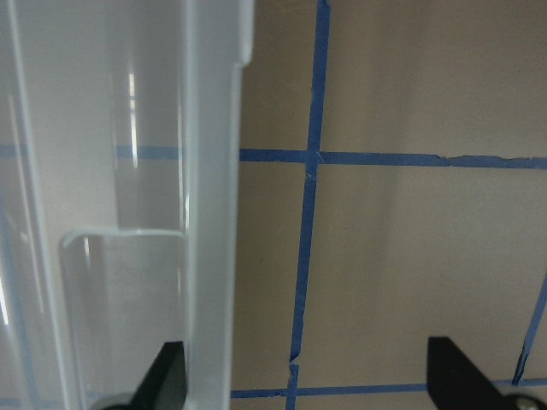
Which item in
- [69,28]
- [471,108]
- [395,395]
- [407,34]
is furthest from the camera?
[395,395]

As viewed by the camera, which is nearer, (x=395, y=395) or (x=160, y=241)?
(x=160, y=241)

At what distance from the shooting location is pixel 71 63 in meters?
0.276

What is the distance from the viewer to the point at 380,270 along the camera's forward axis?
35.9cm

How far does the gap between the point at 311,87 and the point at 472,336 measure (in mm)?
295

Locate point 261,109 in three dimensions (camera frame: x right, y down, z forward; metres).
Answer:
(-0.011, -0.072, 0.300)

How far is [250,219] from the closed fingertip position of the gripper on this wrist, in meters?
0.179

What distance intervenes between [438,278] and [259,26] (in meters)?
0.267

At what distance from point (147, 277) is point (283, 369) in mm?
163

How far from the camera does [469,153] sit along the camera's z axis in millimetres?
328

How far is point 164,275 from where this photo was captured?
0.328 m

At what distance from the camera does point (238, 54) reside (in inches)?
11.20

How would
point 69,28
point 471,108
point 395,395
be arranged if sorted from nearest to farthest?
point 69,28
point 471,108
point 395,395

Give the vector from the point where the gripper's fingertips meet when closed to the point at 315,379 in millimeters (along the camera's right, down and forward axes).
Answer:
(29, 117, 236)

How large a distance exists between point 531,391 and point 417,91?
0.360m

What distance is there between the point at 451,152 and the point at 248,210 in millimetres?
173

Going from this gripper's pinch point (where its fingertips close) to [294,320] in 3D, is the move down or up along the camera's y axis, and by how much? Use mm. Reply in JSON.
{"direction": "down", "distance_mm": 50}

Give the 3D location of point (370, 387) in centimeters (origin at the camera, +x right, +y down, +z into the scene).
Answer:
(9.7, 18.7, 40.6)

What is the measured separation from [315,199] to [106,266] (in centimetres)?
17.9

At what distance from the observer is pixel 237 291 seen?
1.157 ft

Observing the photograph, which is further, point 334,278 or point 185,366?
point 334,278

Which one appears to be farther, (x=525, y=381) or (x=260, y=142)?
(x=525, y=381)

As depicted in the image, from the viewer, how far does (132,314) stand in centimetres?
33.7

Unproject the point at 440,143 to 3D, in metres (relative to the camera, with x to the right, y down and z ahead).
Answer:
(0.134, -0.050, 0.322)

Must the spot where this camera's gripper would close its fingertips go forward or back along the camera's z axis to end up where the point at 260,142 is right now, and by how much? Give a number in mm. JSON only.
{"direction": "forward", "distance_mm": 148}

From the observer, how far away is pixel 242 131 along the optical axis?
0.304 meters

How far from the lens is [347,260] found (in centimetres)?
35.2
